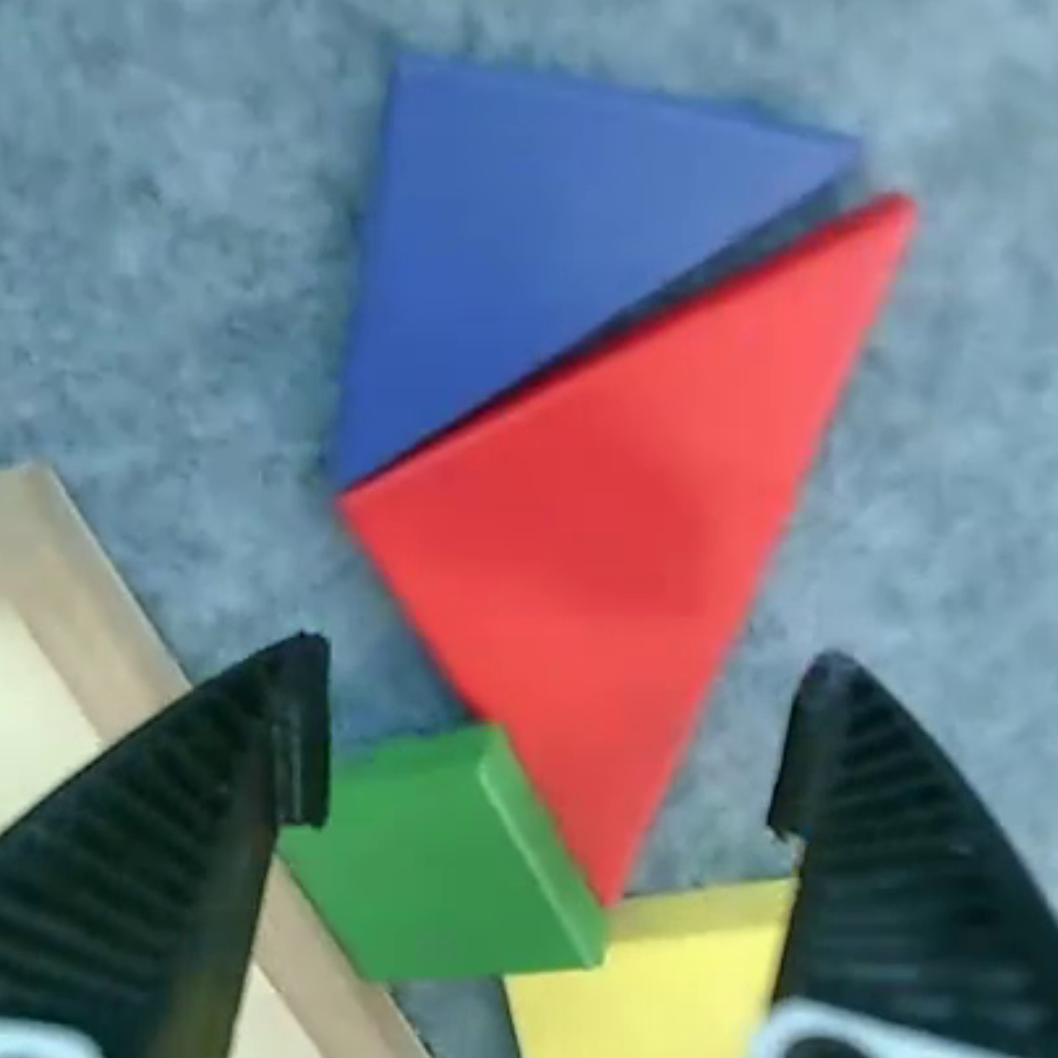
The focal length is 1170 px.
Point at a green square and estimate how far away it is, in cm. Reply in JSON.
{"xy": [440, 858], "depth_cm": 14.5}
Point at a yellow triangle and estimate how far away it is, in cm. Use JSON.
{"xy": [649, 986], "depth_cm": 15.7}
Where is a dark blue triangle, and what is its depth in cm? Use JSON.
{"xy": [544, 239], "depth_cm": 11.9}
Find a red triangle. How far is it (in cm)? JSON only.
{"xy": [638, 505], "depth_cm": 12.9}
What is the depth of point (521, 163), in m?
0.116
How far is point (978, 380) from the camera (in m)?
0.132
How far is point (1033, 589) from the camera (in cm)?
14.0
